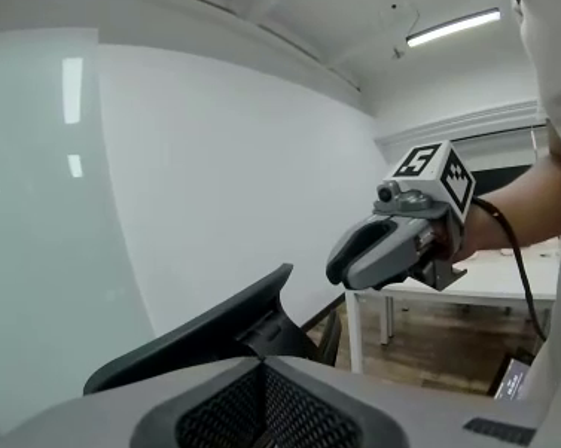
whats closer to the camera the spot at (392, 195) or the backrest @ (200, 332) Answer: The backrest @ (200, 332)
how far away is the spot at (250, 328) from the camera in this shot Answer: 226 millimeters
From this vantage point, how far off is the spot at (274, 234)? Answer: 2032 millimeters
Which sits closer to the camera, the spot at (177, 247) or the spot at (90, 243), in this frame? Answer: The spot at (90, 243)
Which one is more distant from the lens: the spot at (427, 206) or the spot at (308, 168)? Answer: The spot at (308, 168)
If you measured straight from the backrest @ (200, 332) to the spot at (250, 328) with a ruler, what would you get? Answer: 67 millimeters
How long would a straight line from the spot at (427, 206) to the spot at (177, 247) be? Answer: 1454 millimeters
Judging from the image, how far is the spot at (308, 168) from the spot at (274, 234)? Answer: 970 millimeters
